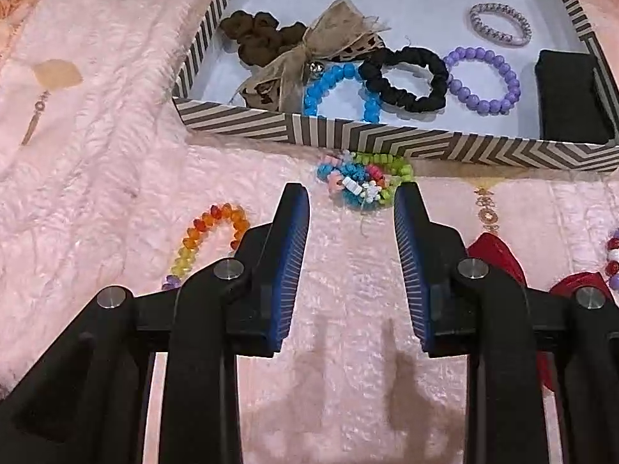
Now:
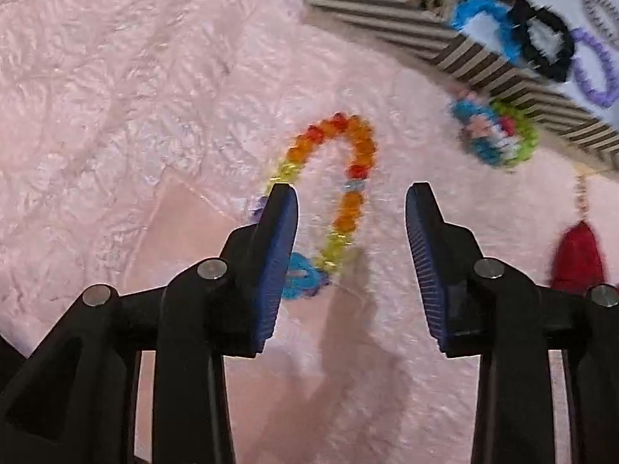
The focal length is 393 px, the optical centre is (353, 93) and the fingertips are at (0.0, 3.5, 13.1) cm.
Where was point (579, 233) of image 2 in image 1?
[485, 248]
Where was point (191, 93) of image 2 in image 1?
[110, 217]
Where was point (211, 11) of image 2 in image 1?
[115, 158]
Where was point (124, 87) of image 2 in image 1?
[73, 222]
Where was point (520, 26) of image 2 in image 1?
[371, 79]
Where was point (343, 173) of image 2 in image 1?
[228, 249]
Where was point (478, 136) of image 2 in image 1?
[338, 191]
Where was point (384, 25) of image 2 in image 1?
[242, 127]
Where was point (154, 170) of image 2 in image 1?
[94, 270]
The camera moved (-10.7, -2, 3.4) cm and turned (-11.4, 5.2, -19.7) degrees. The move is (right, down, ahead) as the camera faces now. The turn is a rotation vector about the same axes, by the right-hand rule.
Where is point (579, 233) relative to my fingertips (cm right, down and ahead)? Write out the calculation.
In image 1: (485, 248)
Lens distortion: too large to triangulate
Estimated depth: about 19.4 cm
Right of the camera: about 13.4 cm
Down from the camera: about 8.3 cm
Offset = (right, down, depth) - fingertips = (13.4, 8.3, 19.4) - (0.0, 3.5, 13.1) = (13.4, 4.8, 6.3) cm
Between the fingers? no
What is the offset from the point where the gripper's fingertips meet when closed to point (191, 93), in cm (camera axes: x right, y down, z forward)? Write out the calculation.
In image 1: (110, 217)
Lens distortion: too large to triangulate
Estimated depth: about 15.3 cm
Right of the camera: about -6.7 cm
Down from the camera: about 0.0 cm
Offset = (right, down, depth) - fingertips = (-6.7, 0.0, 15.3) - (0.0, 3.5, 13.1) = (-6.7, -3.5, 2.2) cm
Between the fingers? no
